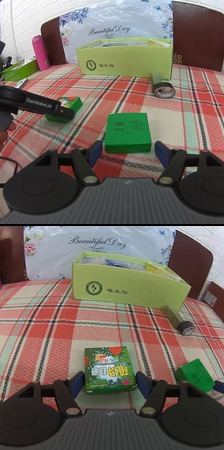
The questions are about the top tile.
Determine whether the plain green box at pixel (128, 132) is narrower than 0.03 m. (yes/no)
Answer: no
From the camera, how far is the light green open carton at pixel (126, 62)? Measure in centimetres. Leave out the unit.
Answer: 32.3
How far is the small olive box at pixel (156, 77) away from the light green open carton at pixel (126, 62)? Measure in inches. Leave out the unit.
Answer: 3.7
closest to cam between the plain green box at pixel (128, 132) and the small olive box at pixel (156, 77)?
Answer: plain green box
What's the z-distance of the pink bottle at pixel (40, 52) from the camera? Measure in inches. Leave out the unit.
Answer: 19.4
